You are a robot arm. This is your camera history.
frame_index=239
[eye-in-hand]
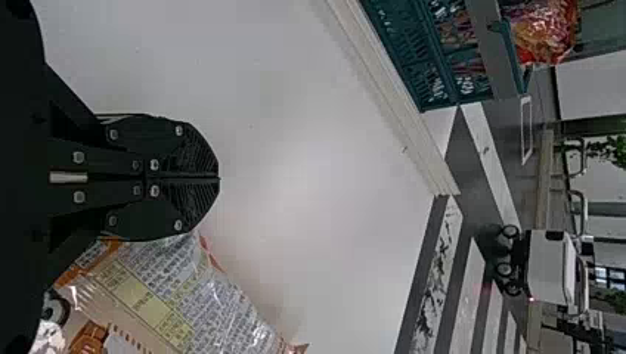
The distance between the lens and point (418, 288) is 7 feet.
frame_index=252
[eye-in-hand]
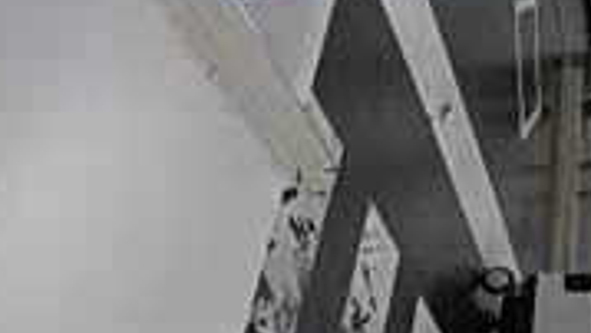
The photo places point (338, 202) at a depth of 9 feet.
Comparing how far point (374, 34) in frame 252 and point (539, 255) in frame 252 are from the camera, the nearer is point (374, 34) in frame 252.
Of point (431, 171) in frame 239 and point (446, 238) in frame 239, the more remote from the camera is point (446, 238) in frame 239.
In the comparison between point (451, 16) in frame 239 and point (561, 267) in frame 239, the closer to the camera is point (451, 16) in frame 239.
